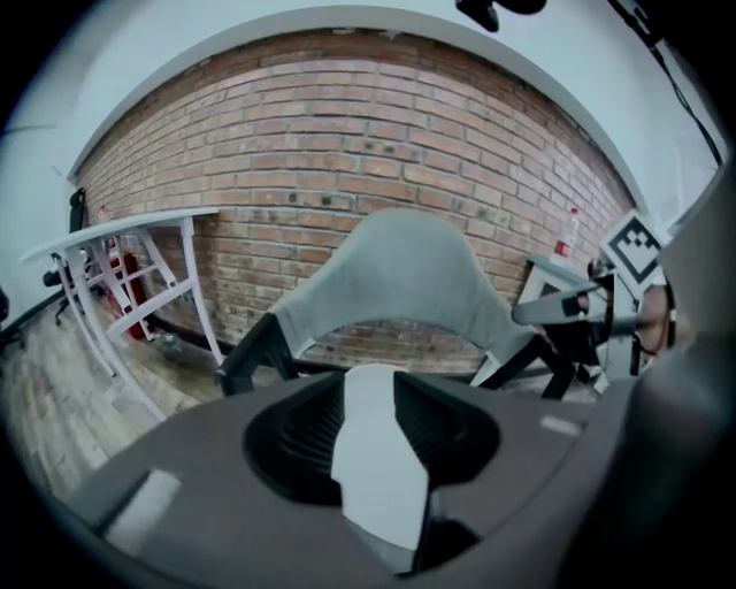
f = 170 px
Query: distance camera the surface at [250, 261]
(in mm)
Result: 564 millimeters
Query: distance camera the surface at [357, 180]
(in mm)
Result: 464 millimeters
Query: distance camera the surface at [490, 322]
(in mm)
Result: 340 millimeters
